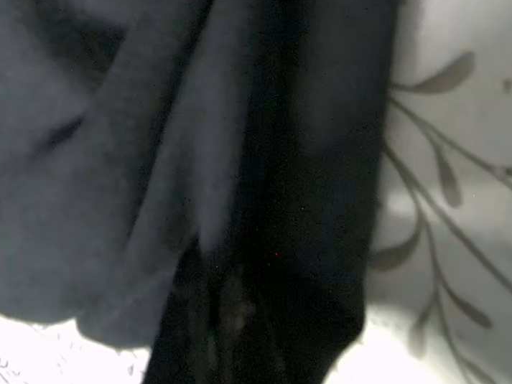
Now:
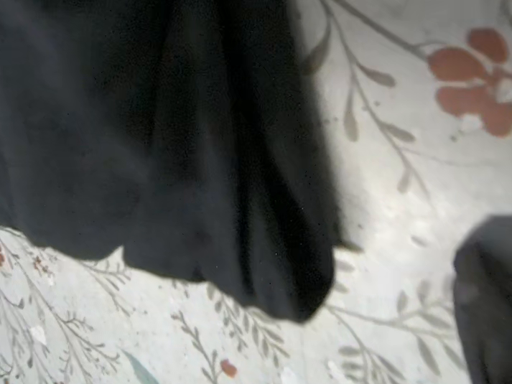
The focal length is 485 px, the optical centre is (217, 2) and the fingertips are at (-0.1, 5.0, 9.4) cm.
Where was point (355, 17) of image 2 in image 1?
[458, 240]
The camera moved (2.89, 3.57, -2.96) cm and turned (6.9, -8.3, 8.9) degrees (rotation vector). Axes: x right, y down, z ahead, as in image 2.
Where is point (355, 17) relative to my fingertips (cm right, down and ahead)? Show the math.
Same point in image 1: (458, 240)
Lens distortion: small
Without the rotation = (458, 240) rotated by (-6.9, 8.3, -8.9) degrees = (621, 292)
Parallax in y = 292 - 17 = 275 px
Pixels from centre = 292 - 2 = 290 px
Depth = (focal length * move down - pixels from centre * move ahead) / parallax = (485 * 3.57 - 290 * (-2.96)) / 275 = (1731.45 - (-858.4)) / 275 = 2589.85 / 275 = 9.4 cm
Right of the camera = (x - centre x) * depth / focal length = (355 - 217) * 9.4 / 485 = 2.7 cm
Down from the camera = (y - centre y) * depth / focal length = (17 - 2) * 9.4 / 485 = 0.3 cm
From the fingertips = (right, down, depth) - fingertips = (2.7, 0.3, 9.4) - (-0.1, 5.0, 9.4) = (2.8, -4.7, 0.0) cm
Would closing now pinch that exact spot? no
